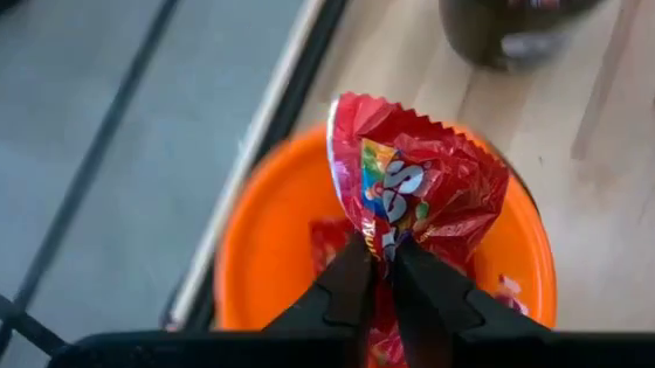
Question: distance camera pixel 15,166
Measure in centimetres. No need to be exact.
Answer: 160 centimetres

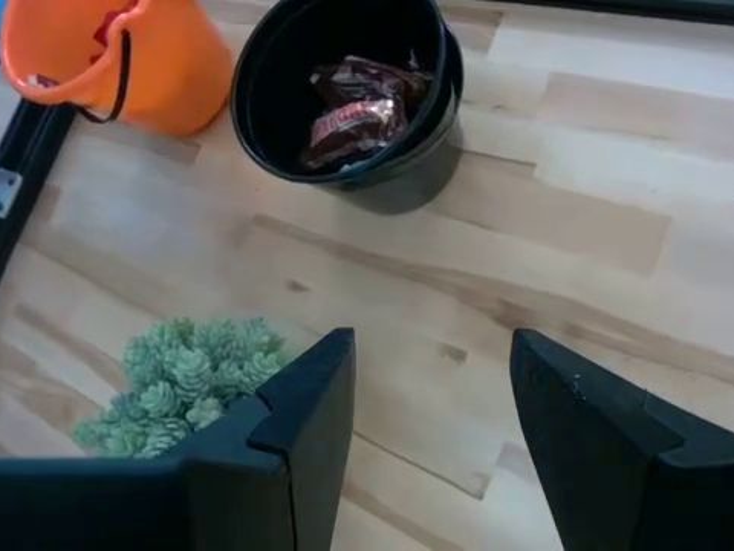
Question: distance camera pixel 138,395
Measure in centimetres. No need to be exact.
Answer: 30 centimetres

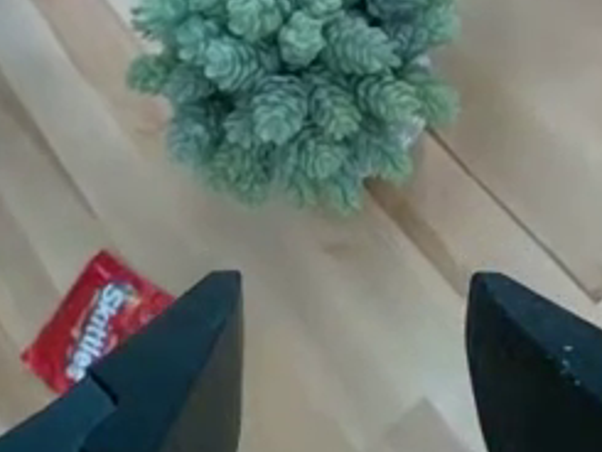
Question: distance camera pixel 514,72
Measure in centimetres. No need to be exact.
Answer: 40 centimetres

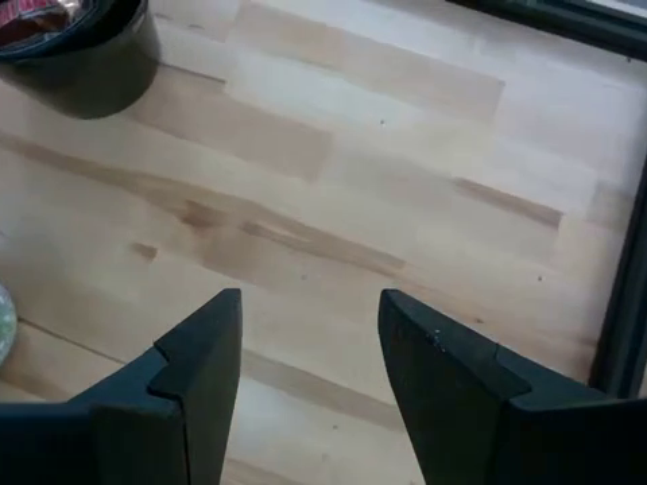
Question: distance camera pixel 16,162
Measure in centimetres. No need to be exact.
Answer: 33 centimetres

